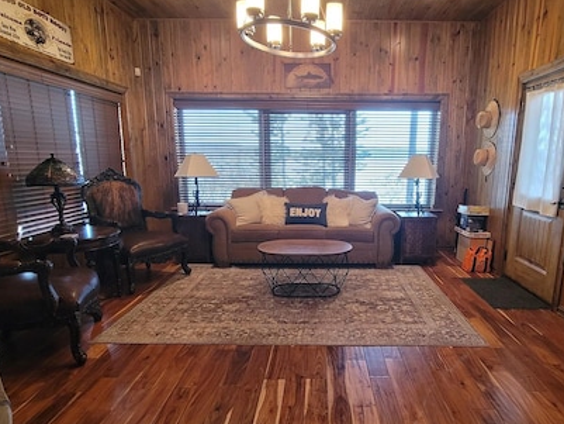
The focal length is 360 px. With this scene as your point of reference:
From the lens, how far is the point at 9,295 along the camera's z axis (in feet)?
7.63

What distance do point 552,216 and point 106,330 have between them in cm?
374

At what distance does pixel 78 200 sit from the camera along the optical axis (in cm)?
393

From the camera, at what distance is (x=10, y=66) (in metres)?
3.14

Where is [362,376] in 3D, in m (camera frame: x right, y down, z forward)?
(0.48, 0.97, 2.04)

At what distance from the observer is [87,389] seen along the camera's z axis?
2.10 metres

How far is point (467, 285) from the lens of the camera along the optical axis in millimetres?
3473

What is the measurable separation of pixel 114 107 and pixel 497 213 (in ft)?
15.1

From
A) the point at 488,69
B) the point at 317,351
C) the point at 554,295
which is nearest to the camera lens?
the point at 317,351

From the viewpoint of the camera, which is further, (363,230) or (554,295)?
(363,230)

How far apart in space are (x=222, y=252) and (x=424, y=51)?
3.52 metres

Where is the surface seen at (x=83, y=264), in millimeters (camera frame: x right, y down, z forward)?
(-1749, 484, 3477)

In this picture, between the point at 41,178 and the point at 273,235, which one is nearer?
the point at 41,178

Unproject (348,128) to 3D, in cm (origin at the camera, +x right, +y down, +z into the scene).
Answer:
(92, -110, 484)

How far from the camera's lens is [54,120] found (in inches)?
143

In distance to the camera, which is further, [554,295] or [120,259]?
[120,259]

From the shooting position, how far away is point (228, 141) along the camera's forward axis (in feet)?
16.6

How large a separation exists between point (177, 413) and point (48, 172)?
217 cm

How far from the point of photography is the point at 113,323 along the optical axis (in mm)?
2933

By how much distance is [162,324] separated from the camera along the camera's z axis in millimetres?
2858

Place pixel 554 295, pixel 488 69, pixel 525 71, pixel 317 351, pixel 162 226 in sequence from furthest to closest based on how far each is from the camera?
pixel 162 226, pixel 488 69, pixel 525 71, pixel 554 295, pixel 317 351

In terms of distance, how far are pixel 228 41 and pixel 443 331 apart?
415 centimetres

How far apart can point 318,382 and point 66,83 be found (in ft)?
11.7
